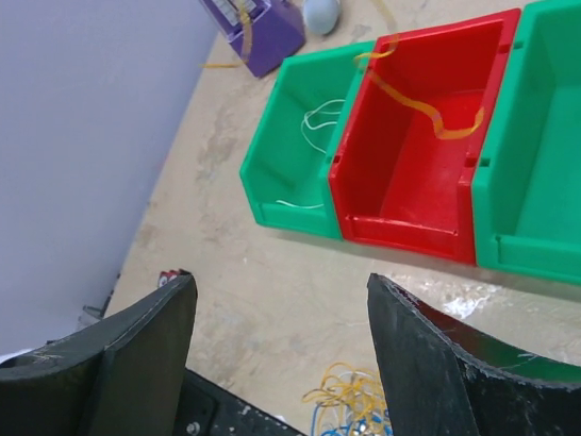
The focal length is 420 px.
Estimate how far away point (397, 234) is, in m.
0.334
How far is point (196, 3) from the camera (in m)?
0.813
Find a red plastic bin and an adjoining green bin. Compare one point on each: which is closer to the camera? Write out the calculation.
Red plastic bin: at (400, 181), depth ≈ 39.4 cm
Adjoining green bin: at (285, 173), depth ≈ 46.8 cm
Comparison: 39.4 < 46.8
Answer: red plastic bin
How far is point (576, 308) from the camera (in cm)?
27.3
